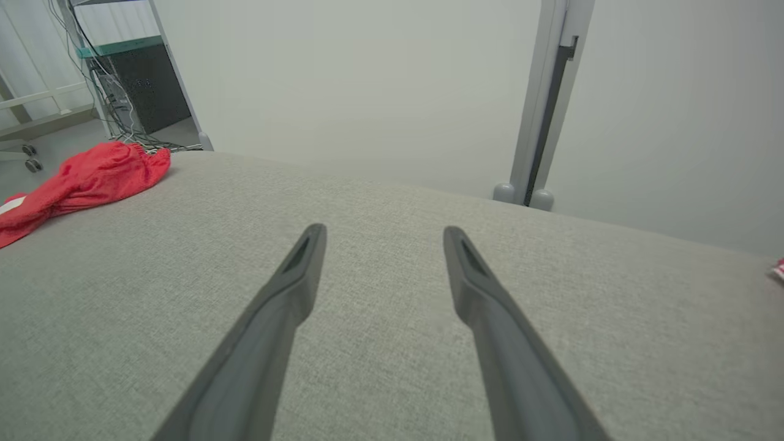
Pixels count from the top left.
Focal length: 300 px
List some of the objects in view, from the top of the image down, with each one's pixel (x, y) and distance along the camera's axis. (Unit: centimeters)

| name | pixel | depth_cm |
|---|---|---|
| white partition panel | [431, 94] | 56.8 |
| black computer tower | [155, 101] | 176.4 |
| red cloth | [108, 172] | 36.1 |

